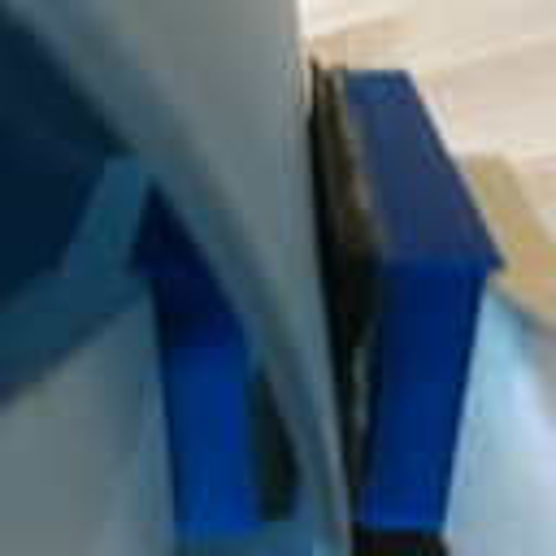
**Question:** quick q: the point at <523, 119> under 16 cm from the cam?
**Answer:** nope

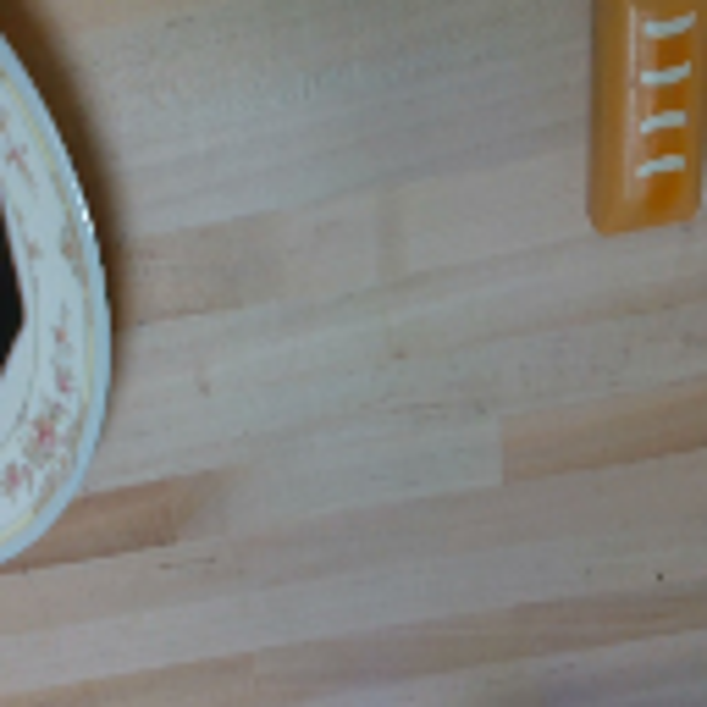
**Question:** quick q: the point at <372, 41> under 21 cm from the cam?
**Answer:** nope

